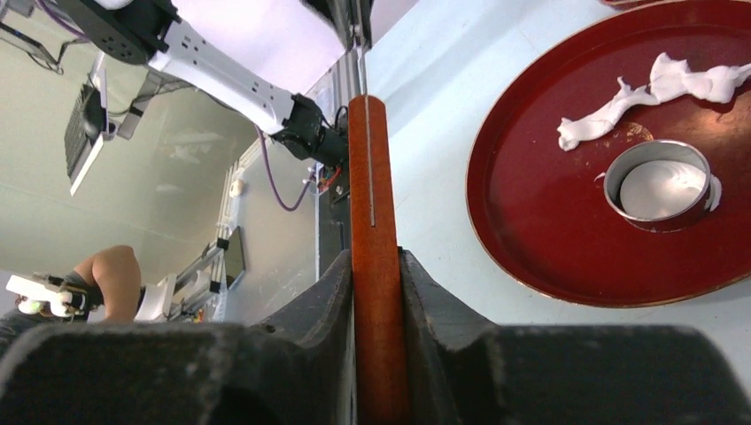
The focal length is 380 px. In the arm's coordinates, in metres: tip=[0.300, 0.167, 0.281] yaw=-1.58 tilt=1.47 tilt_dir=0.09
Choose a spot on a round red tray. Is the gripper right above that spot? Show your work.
Round red tray: at (553, 235)
Going straight down, the gripper lands at: (594, 356)
Offset right in the image ≈ -0.007 m
Offset up in the image ≈ 0.117 m
Image right, in the arm's axes = (cos(yaw), sin(yaw)) = (cos(-1.58), sin(-1.58)) = (-0.009, -1.000)
Image up, in the arm's axes = (-sin(yaw), cos(yaw)) = (1.000, -0.009)
Move = offset right × image right + offset up × image up = -0.007 × (-0.009, -1.000) + 0.117 × (1.000, -0.009) = (0.117, 0.006) m
Target = tip + move = (0.300, 0.167) + (0.117, 0.006) = (0.417, 0.173) m
Length of the move = √(0.117² + 0.006²) = 0.117 m
Lined up (within 0.02 m)? 0.117 ≥ 0.02, so no
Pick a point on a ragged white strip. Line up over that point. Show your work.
Ragged white strip: at (710, 84)
Going straight down, the gripper lands at: (594, 356)
Offset right in the image ≈ 0.151 m
Offset up in the image ≈ 0.195 m
Image right, in the arm's axes = (cos(yaw), sin(yaw)) = (cos(-1.58), sin(-1.58)) = (-0.009, -1.000)
Image up, in the arm's axes = (-sin(yaw), cos(yaw)) = (1.000, -0.009)
Move = offset right × image right + offset up × image up = 0.151 × (-0.009, -1.000) + 0.195 × (1.000, -0.009) = (0.194, -0.153) m
Target = tip + move = (0.300, 0.167) + (0.194, -0.153) = (0.494, 0.014) m
Length of the move = √(0.194² + (-0.153)²) = 0.247 m
Lined up before the move (within 0.02 m)? 0.247 ≥ 0.02, so no
